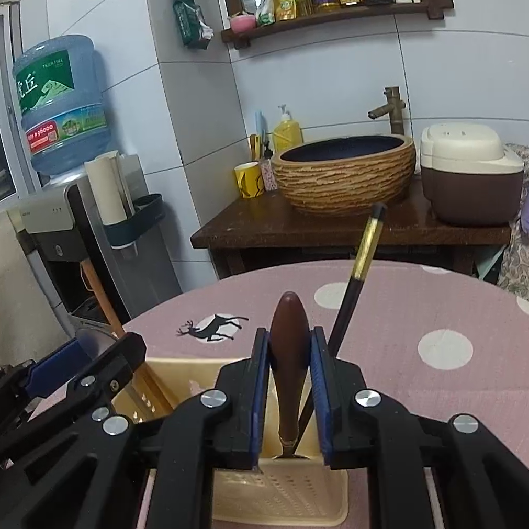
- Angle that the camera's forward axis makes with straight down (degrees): 62°
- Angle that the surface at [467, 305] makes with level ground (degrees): 0°
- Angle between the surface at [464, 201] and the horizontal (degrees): 77°
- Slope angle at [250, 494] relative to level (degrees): 88°
